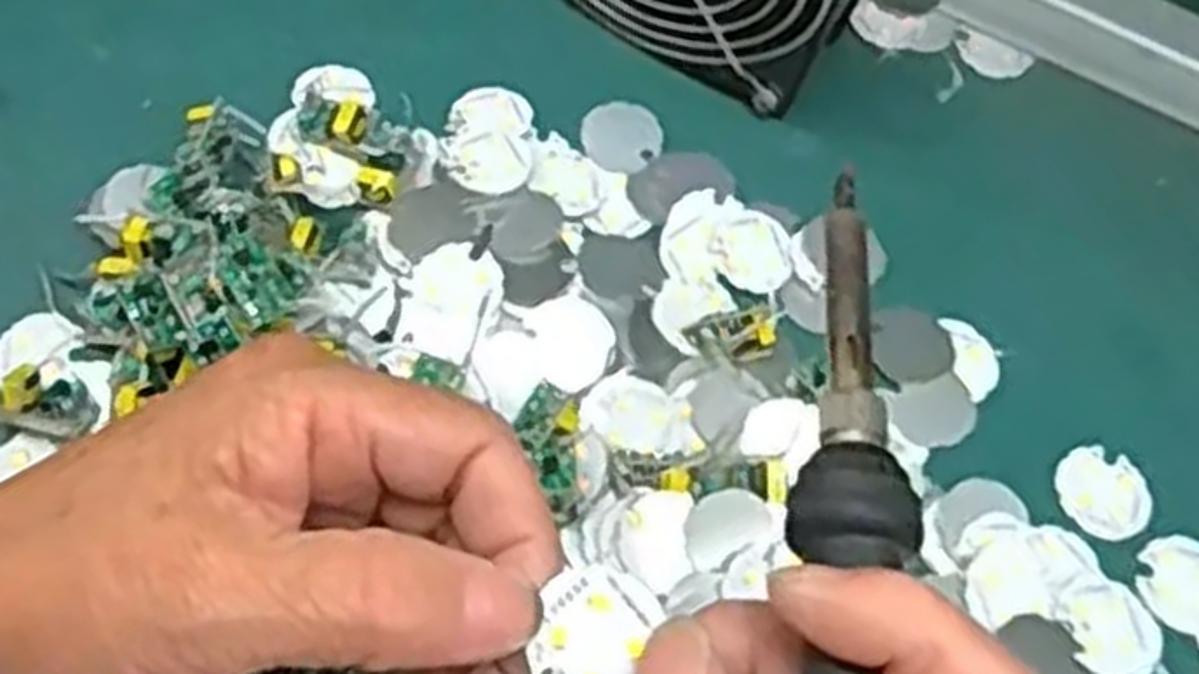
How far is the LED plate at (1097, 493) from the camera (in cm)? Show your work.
Opposite edges: (1055, 493), (1151, 493)
Actual span ≈ 2.5 cm
Apparent span = 1151 − 1055 = 96 px
Focal length ≈ 1340 px
Distance = focal length × actual span / apparent span = 1340 × 2.5 / 96 = 34.9 cm
